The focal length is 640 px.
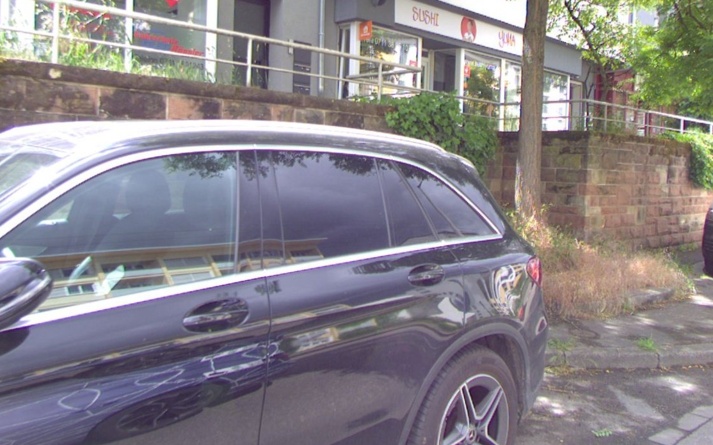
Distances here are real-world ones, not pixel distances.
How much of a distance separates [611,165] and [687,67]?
4.39 meters

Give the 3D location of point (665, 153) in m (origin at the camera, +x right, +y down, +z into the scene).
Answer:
(5.12, -1.12, 10.79)

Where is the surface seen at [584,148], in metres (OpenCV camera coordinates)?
(3.21, -1.04, 9.14)

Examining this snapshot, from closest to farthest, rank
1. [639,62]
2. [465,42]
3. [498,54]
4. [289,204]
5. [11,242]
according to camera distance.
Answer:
[289,204] → [11,242] → [639,62] → [465,42] → [498,54]

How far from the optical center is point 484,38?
542 inches

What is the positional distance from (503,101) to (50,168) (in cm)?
909

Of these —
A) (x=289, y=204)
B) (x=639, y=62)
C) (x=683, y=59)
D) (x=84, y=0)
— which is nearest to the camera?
(x=289, y=204)

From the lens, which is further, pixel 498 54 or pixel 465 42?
pixel 498 54

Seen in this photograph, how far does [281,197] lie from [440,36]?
11.3m

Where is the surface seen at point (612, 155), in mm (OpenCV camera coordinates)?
(3714, -970, 9443)

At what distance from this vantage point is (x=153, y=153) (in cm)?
193

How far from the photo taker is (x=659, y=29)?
985cm

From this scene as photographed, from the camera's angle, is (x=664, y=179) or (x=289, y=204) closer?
(x=289, y=204)

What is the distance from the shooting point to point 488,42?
13871 mm

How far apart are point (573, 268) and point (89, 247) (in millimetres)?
5224

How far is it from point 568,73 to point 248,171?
16.7 metres

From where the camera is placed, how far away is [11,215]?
1.61 m

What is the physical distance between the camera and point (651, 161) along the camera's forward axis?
10504 mm

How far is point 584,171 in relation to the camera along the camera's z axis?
9132 millimetres

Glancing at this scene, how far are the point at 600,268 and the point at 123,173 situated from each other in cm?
566

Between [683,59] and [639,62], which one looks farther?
[639,62]

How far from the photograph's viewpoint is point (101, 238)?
126 inches

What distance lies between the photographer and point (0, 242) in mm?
2924
